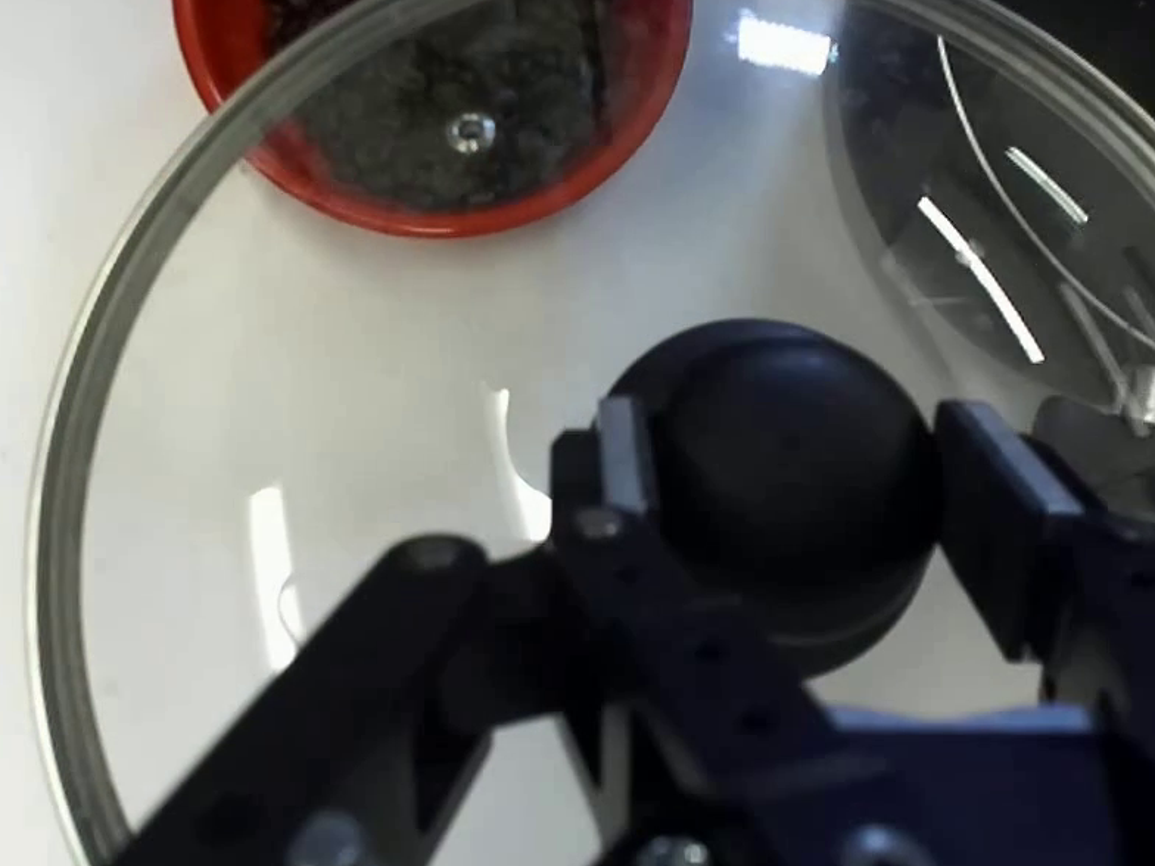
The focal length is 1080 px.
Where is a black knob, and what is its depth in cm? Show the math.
Position in the image: (788, 432)
Opposite edges: (660, 344), (911, 595)
Apparent size = √((911 - 660)² + (595 - 344)²) = 355 px
Actual size ≈ 5.4 cm
Distance from the camera = focal length × actual size / apparent size = 1080 × 5.4 / 355 = 16.4 cm
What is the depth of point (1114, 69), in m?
0.424
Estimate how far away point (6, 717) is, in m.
0.354
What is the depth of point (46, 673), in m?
0.190
